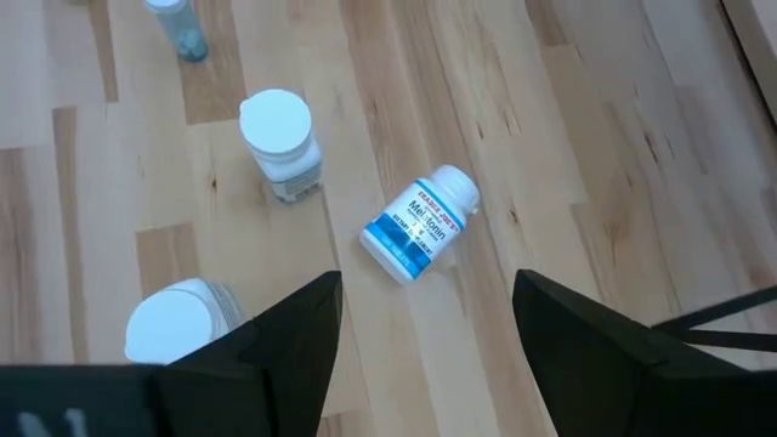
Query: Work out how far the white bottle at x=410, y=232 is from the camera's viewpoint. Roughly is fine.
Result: 26cm
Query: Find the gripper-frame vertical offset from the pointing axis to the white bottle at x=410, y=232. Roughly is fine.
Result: 4cm down
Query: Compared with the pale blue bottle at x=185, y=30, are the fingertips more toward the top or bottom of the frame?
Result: bottom
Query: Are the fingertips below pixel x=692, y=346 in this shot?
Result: no
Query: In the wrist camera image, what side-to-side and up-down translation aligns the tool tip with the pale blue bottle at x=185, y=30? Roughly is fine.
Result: 16cm left, 9cm up
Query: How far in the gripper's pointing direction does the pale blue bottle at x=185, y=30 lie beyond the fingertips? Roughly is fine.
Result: 21cm
